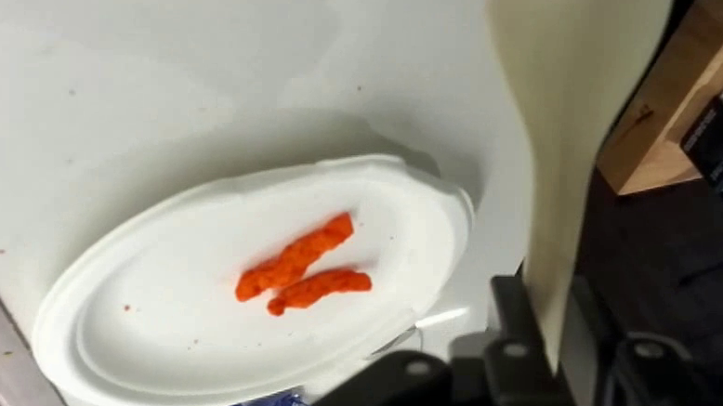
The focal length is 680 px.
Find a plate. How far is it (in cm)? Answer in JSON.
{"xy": [169, 351], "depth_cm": 25.3}
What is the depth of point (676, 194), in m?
1.714
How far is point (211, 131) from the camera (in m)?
0.177
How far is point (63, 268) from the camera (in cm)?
19.6
